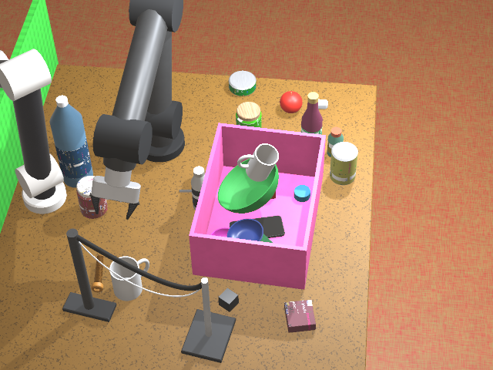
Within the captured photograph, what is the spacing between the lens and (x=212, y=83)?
3163 millimetres

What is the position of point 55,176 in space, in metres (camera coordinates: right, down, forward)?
(-0.522, -0.022, 2.773)

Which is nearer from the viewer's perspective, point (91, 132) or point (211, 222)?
point (211, 222)

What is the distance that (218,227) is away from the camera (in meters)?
2.790

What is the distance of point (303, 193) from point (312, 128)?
0.184m

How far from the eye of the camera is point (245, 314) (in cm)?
260.6

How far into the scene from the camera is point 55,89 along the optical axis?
10.357ft

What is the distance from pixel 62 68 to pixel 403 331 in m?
1.420

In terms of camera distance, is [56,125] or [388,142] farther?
[388,142]

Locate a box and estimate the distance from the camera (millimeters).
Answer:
[300,316], 2568 millimeters

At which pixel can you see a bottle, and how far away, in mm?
[70,142], 2752 mm

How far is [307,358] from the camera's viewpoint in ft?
8.272

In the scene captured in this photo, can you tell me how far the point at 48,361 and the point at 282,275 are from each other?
63.0cm

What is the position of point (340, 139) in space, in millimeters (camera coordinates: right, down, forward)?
(268, -131, 2902)

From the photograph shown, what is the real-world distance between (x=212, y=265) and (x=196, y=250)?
71 millimetres

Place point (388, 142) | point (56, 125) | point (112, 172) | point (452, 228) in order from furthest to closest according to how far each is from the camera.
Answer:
1. point (388, 142)
2. point (452, 228)
3. point (56, 125)
4. point (112, 172)

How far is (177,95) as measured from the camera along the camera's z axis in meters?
3.129

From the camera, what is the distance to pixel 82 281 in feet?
8.237

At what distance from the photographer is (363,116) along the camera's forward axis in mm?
3062
